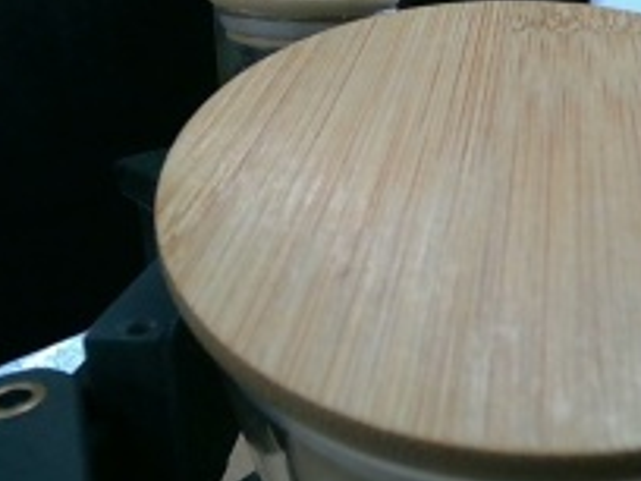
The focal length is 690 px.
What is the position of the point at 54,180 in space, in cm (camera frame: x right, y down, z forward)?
(-44.2, -10.3, 124.4)

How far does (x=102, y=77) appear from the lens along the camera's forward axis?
1.23m

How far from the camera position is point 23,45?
3.714ft

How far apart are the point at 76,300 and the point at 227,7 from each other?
120.8 centimetres

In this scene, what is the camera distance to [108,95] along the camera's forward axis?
1.25m

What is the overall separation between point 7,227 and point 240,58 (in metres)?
1.10

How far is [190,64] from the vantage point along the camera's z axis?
1316 mm

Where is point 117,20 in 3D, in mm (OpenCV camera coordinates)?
(-334, -371, 1201)

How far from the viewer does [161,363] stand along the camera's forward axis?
71 millimetres

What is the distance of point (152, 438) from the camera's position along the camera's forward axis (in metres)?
0.07

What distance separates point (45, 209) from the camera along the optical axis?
1.25 m

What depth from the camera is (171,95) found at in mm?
1316

